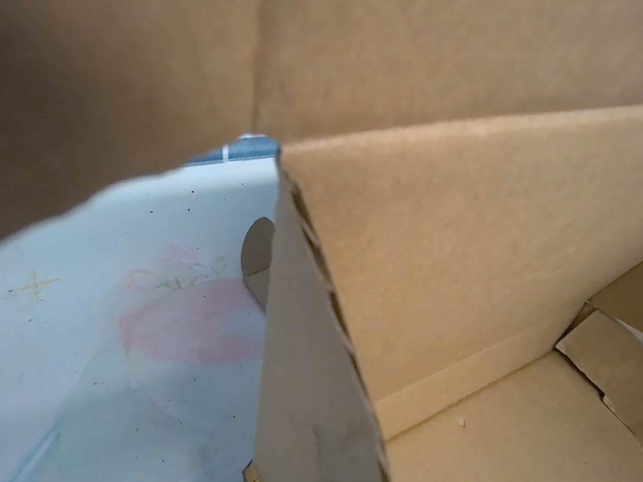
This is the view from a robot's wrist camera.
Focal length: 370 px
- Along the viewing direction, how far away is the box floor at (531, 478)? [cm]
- Maybe 22.9 cm.
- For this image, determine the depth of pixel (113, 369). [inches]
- Close to 9.6 in.
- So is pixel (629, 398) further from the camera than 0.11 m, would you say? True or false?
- true
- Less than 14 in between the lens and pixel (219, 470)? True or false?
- true
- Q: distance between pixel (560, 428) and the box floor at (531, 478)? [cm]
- It comes to 4.9 cm.
